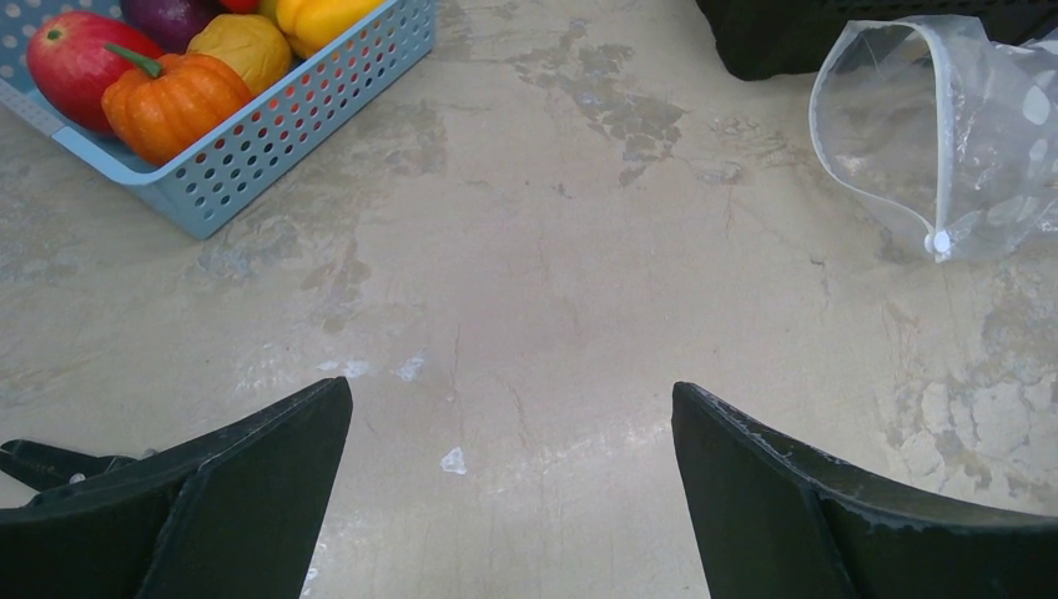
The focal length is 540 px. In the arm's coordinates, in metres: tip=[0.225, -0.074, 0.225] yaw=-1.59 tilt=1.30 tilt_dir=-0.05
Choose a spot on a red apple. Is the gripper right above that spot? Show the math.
Red apple: at (75, 68)
Where the gripper would land: (477, 490)
Offset right in the picture ~ -0.273 m
Offset up in the picture ~ 0.239 m
Picture right, in the arm's axes = (cos(yaw), sin(yaw)) = (cos(-1.59), sin(-1.59)) = (-0.019, -1.000)
Picture up, in the arm's axes = (-sin(yaw), cos(yaw)) = (1.000, -0.019)
Move = offset right * picture right + offset up * picture up = -0.273 * (-0.019, -1.000) + 0.239 * (1.000, -0.019) = (0.244, 0.268) m
Goal = tip + move = (0.225, -0.074) + (0.244, 0.268) = (0.469, 0.194) m
Length of the move = sqrt(0.244**2 + 0.268**2) = 0.362 m
Lined up (within 0.02 m)? 0.362 >= 0.02, so no
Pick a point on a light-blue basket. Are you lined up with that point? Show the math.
Light-blue basket: at (226, 169)
Where the gripper would land: (477, 490)
Offset right in the picture ~ -0.180 m
Offset up in the picture ~ 0.191 m
Picture right, in the arm's axes = (cos(yaw), sin(yaw)) = (cos(-1.59), sin(-1.59)) = (-0.019, -1.000)
Picture up, in the arm's axes = (-sin(yaw), cos(yaw)) = (1.000, -0.019)
Move = offset right * picture right + offset up * picture up = -0.180 * (-0.019, -1.000) + 0.191 * (1.000, -0.019) = (0.194, 0.176) m
Goal = tip + move = (0.225, -0.074) + (0.194, 0.176) = (0.419, 0.102) m
Length of the move = sqrt(0.194**2 + 0.176**2) = 0.262 m
Lined up (within 0.02 m)? 0.262 >= 0.02, so no
